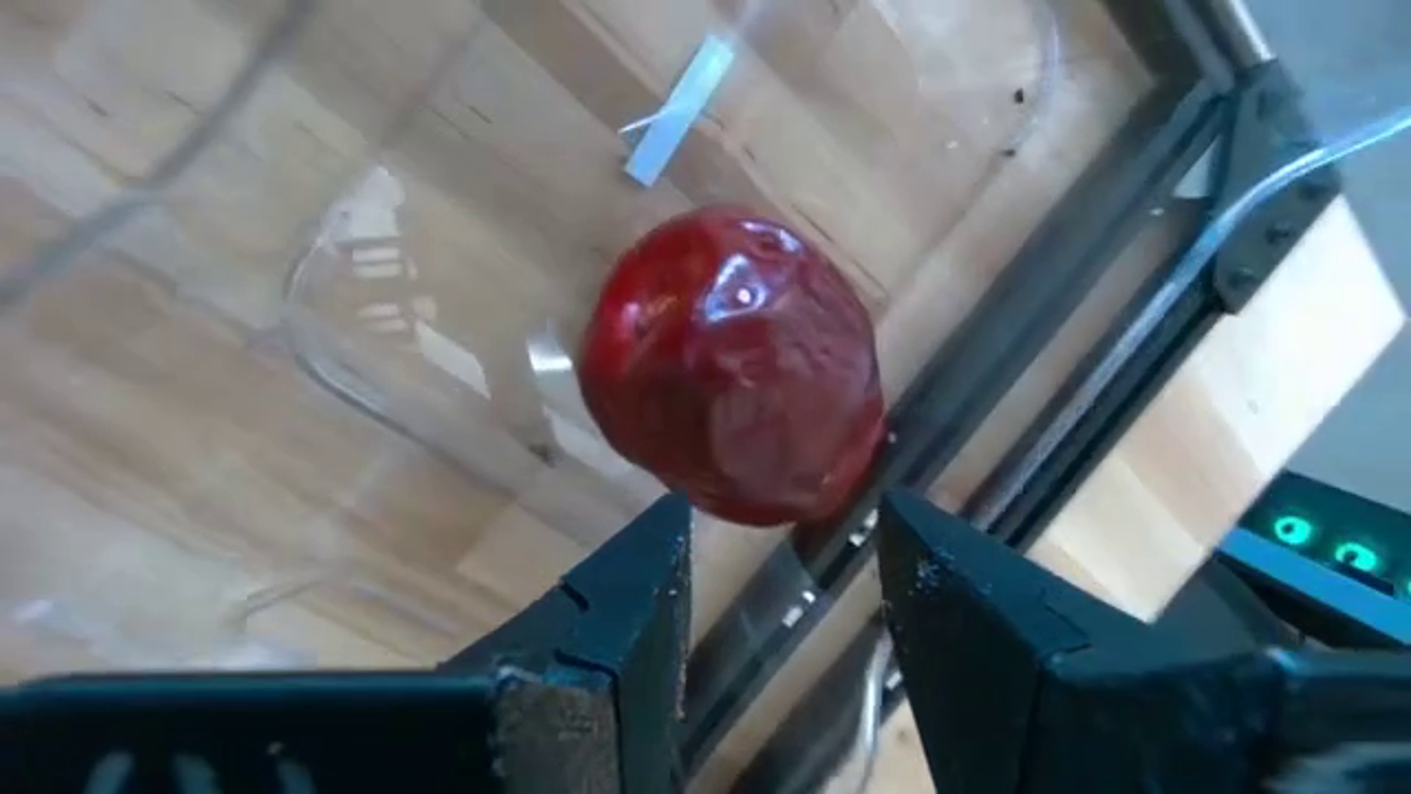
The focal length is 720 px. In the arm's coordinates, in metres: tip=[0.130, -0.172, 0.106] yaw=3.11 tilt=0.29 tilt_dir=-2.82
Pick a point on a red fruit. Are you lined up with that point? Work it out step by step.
Red fruit: at (728, 362)
Going straight down, the gripper lands at: (701, 423)
Offset right in the image ≈ 0.006 m
Offset up in the image ≈ 0.013 m
Image right, in the arm's axes = (cos(yaw), sin(yaw)) = (cos(3.11), sin(3.11)) = (-1.000, 0.032)
Image up, in the arm's axes = (-sin(yaw), cos(yaw)) = (-0.032, -1.000)
Move = offset right * image right + offset up * image up = 0.006 * (-1.000, 0.032) + 0.013 * (-0.032, -1.000) = (-0.006, -0.013) m
New position = tip + move = (0.130, -0.172) + (-0.006, -0.013) = (0.124, -0.185) m
Distance to move = sqrt((-0.006)^2 + (-0.013)^2) = 0.014 m
Lined up (within 0.02 m)? 0.014 < 0.02, so yes
